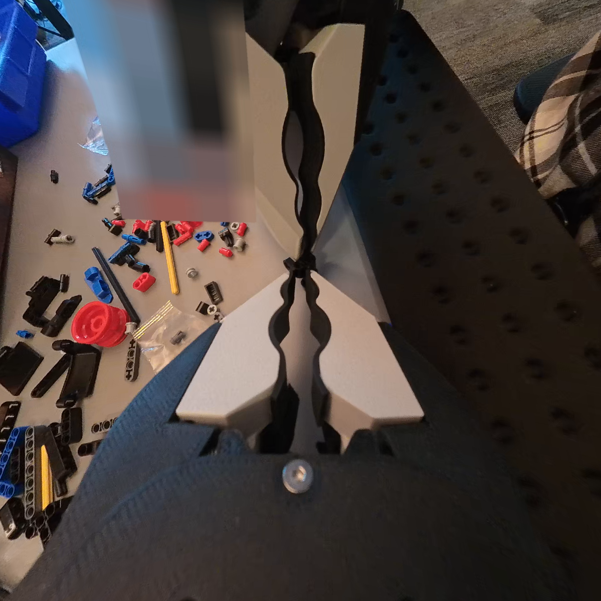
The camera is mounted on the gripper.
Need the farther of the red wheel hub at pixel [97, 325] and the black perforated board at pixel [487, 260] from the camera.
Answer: the red wheel hub
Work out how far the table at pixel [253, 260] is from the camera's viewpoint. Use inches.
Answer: ~7.4 inches
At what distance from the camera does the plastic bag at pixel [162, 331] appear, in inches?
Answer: ~7.1 inches
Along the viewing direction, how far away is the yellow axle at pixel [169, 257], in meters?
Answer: ~0.201 meters
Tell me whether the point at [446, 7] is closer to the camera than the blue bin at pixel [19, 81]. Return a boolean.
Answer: false
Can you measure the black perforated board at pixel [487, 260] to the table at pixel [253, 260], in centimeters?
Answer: ~14.5 centimeters
